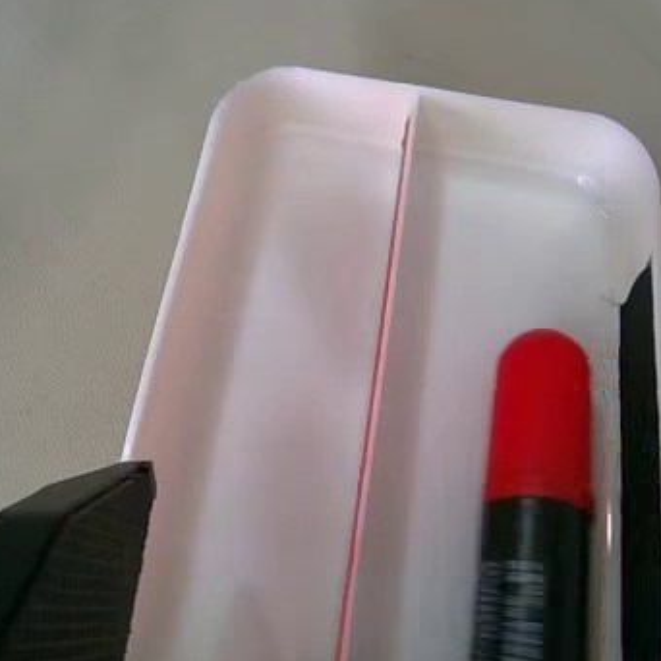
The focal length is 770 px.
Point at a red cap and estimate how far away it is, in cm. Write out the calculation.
Pixel: (540, 426)
Opposite edges: (493, 413), (591, 423)
Size in pixels = √((591 - 493)² + (423 - 413)²) = 99 px
Real size ≈ 1.7 cm
Depth = focal length · real size / size in pixels = 770 · 1.7 / 99 = 13.2 cm
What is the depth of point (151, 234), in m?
0.16
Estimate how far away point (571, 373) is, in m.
0.13
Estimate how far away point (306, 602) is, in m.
0.13
